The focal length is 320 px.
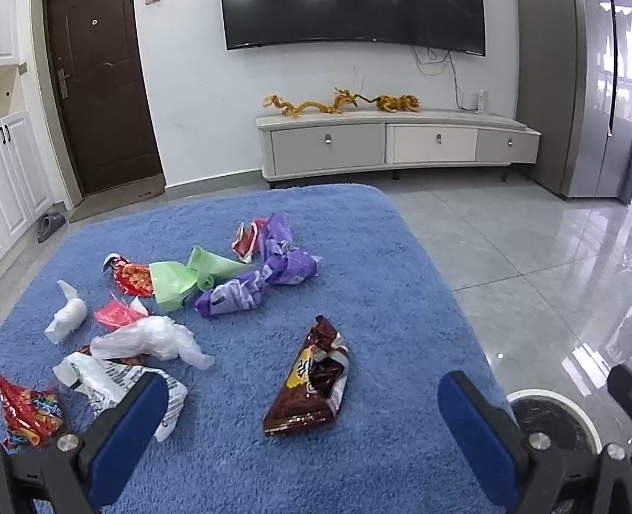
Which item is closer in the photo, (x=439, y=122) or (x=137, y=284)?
(x=137, y=284)

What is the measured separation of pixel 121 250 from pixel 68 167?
7.851ft

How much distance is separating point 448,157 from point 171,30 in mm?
1695

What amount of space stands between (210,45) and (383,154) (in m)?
1.098

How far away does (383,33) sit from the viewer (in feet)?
4.701

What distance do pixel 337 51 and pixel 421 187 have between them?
2.957ft

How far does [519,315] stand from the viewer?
0.875m

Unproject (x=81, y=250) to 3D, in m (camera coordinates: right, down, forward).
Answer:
(-0.386, -0.018, 0.429)

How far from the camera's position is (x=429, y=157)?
5.477 ft

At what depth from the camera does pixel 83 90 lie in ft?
5.699

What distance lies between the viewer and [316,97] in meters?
1.640

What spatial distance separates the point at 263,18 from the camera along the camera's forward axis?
128.5 centimetres

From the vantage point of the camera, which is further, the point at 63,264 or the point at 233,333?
the point at 63,264

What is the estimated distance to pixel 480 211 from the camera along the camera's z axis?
147.7 cm

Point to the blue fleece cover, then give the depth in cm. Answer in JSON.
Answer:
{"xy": [256, 502], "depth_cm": 15.2}

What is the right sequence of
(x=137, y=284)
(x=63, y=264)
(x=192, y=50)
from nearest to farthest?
(x=137, y=284)
(x=63, y=264)
(x=192, y=50)

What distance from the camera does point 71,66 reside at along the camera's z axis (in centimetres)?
159.4

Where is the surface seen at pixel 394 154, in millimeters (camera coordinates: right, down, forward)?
(419, -550, 1627)
